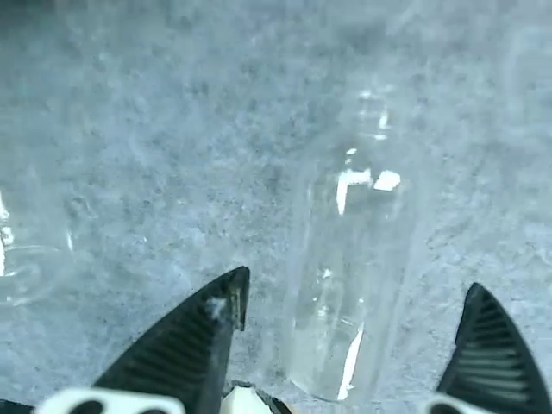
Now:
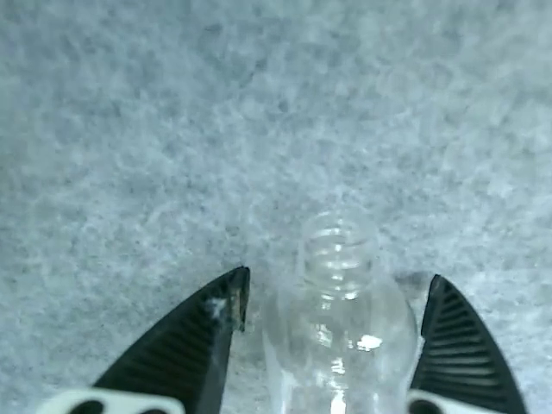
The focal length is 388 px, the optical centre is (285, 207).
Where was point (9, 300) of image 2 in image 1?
[165, 31]
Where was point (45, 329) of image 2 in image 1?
[208, 66]
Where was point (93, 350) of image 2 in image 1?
[265, 86]
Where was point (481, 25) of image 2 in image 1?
out of view
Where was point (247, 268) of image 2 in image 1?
on the gripper
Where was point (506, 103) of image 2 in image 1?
out of view
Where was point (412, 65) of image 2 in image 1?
out of view
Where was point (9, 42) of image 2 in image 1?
out of view
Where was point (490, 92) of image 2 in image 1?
out of view
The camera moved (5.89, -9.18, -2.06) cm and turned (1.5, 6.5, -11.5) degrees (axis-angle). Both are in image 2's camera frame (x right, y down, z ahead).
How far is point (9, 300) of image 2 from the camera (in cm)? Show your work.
Same point in image 1: (165, 31)
Lens distortion: small
Without the rotation = (165, 31) rotated by (-1.5, -6.5, 11.5) degrees = (155, 12)
Parallax in y = 12 − 300 = -288 px
Pixels from centre = 12 − 207 = -195 px
Depth = (focal length × move down − pixels from centre × move ahead) ÷ parallax = (388 × (-9.18) − (-195) × (-2.06)) ÷ (-288) = (-3561.84 − 401.7) ÷ (-288) = -3963.54 ÷ (-288) = 13.8 cm
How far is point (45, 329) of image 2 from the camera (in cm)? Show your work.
Same point in image 1: (208, 66)
Lens distortion: small
Without the rotation = (208, 66) rotated by (-1.5, -6.5, 11.5) degrees = (192, 57)
Parallax in y = 57 − 329 = -272 px
Pixels from centre = 57 − 207 = -150 px
Depth = (focal length × move down − pixels from centre × move ahead) ÷ parallax = (388 × (-9.18) − (-150) × (-2.06)) ÷ (-272) = (-3561.84 − 309) ÷ (-272) = -3870.84 ÷ (-272) = 14.2 cm
